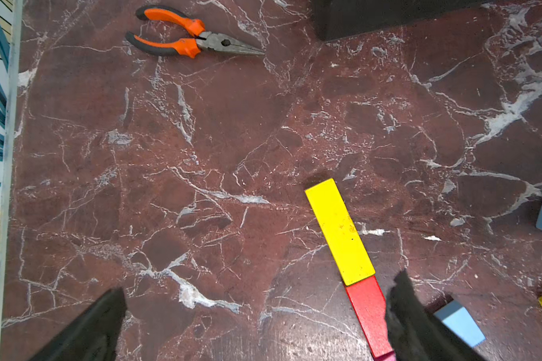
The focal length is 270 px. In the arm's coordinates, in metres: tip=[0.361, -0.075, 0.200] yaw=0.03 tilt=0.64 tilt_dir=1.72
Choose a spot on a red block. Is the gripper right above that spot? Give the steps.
Red block: pixel (366, 298)
Spot straight below the gripper: (269, 231)
Error right in the image ≈ 0.088 m
Error up in the image ≈ -0.054 m
Image right, in the arm's axes = (cos(yaw), sin(yaw)) = (cos(0.03), sin(0.03)) = (1.000, 0.030)
Image up, in the arm's axes = (-sin(yaw), cos(yaw)) = (-0.030, 1.000)
Move = error right × image right + error up × image up = 0.088 × (1.000, 0.030) + (-0.054) × (-0.030, 1.000) = (0.090, -0.051) m
Target = tip + move = (0.361, -0.075) + (0.090, -0.051) = (0.451, -0.126) m
Length of the move = √(0.090² + (-0.051)²) = 0.103 m
Lined up (within 0.02 m)? 0.103 ≥ 0.02, so no
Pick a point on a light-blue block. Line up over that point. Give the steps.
Light-blue block: pixel (454, 316)
Spot straight below the gripper: (269, 231)
Error right in the image ≈ 0.162 m
Error up in the image ≈ -0.065 m
Image right, in the arm's axes = (cos(yaw), sin(yaw)) = (cos(0.03), sin(0.03)) = (1.000, 0.030)
Image up, in the arm's axes = (-sin(yaw), cos(yaw)) = (-0.030, 1.000)
Move = error right × image right + error up × image up = 0.162 × (1.000, 0.030) + (-0.065) × (-0.030, 1.000) = (0.164, -0.060) m
Target = tip + move = (0.361, -0.075) + (0.164, -0.060) = (0.525, -0.135) m
Length of the move = √(0.164² + (-0.060)²) = 0.175 m
Already lined up (within 0.02 m)? 0.175 ≥ 0.02, so no
